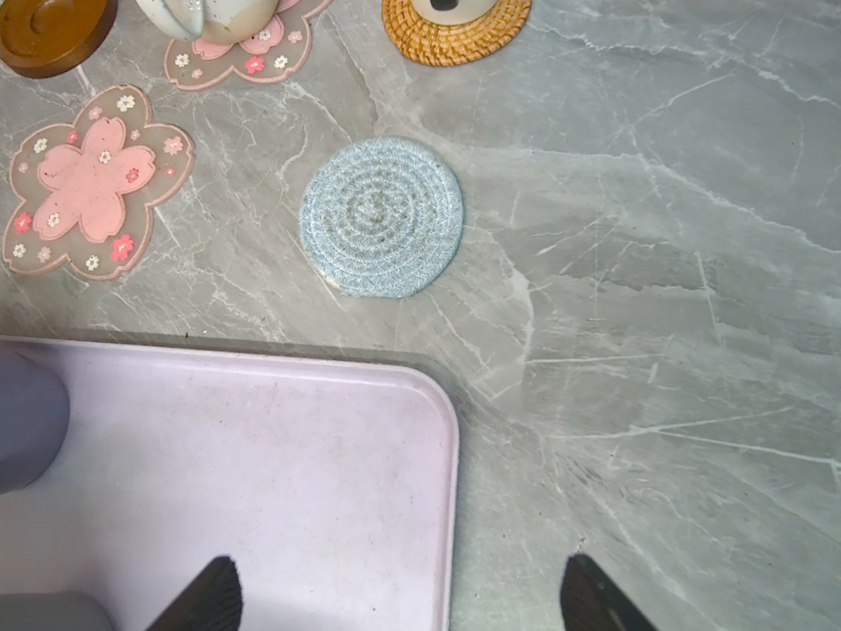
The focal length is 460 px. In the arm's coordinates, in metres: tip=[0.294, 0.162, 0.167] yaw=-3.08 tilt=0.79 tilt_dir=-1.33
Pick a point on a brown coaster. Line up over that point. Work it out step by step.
Brown coaster: at (431, 44)
Where the gripper would land: (447, 517)
Offset right in the image: about -0.001 m
Offset up in the image: about 0.289 m
Image right, in the arm's axes = (cos(yaw), sin(yaw)) = (cos(-3.08), sin(-3.08)) = (-0.998, -0.062)
Image up, in the arm's axes = (-sin(yaw), cos(yaw)) = (0.062, -0.998)
Move = offset right * image right + offset up * image up = -0.001 * (-0.998, -0.062) + 0.289 * (0.062, -0.998) = (0.019, -0.288) m
Goal = tip + move = (0.294, 0.162) + (0.019, -0.288) = (0.313, -0.126) m
Distance to move = sqrt(0.019^2 + (-0.288)^2) = 0.289 m
Already lined up (within 0.02 m)? 0.289 >= 0.02, so no
